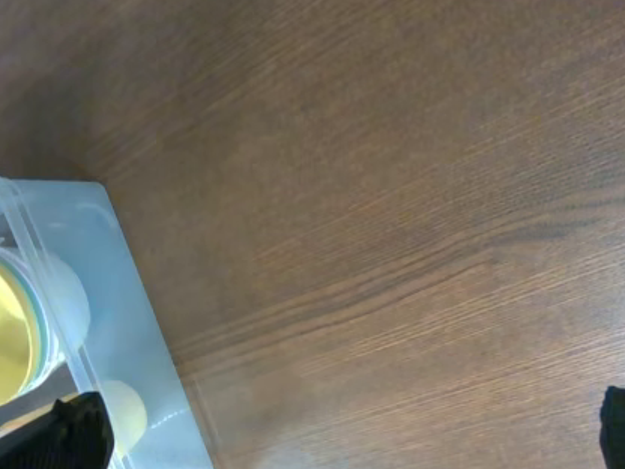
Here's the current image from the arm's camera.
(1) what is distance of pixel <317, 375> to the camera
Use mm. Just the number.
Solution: 360
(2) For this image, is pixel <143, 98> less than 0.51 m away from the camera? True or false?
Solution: true
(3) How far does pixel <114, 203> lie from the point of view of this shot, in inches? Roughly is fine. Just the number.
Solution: 16
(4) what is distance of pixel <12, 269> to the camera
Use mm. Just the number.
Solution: 355
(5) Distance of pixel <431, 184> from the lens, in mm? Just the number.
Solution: 310
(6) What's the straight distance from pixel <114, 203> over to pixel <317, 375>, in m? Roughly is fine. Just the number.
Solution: 0.21
